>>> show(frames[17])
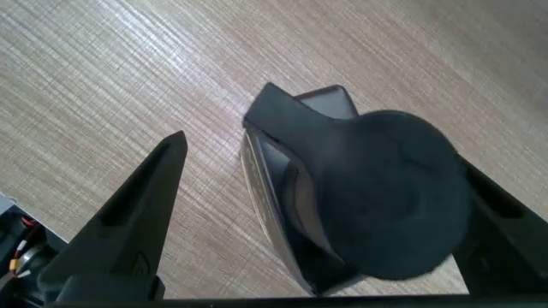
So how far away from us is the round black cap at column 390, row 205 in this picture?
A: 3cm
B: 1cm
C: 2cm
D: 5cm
D
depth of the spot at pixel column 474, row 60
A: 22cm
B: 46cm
A
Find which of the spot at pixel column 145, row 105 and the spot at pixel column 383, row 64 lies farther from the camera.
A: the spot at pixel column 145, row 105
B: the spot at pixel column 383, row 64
B
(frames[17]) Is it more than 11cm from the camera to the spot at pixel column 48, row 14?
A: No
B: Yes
B
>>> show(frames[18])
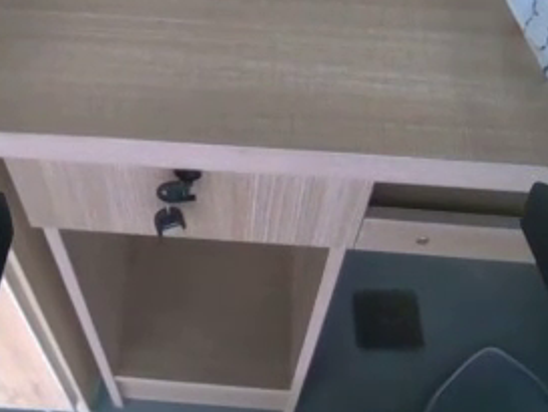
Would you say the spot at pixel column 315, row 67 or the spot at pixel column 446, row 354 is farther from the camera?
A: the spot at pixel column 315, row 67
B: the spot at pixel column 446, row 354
B
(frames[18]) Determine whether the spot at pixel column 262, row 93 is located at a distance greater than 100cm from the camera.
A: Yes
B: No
B
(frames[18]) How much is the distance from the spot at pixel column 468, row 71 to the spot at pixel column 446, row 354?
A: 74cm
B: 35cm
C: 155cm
A
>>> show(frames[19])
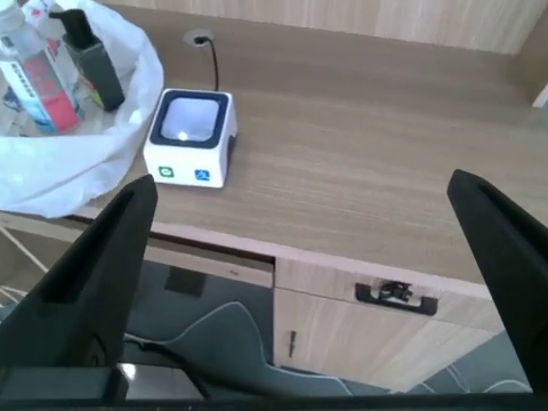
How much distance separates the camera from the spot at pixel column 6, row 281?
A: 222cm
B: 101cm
B
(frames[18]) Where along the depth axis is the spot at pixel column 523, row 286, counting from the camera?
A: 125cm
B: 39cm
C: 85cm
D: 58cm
A
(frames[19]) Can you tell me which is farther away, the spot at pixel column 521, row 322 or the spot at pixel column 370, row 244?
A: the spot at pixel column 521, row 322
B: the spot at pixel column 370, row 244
B
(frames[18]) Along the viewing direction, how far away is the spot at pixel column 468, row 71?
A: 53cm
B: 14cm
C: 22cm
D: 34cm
A
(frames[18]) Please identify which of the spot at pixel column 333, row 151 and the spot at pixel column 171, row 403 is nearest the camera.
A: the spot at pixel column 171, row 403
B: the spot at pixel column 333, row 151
B
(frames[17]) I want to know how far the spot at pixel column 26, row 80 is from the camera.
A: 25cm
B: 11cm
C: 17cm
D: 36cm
C
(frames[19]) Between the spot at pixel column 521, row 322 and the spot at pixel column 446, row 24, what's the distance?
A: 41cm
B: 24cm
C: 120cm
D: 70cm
D
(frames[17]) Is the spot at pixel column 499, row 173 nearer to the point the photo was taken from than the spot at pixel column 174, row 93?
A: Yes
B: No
B
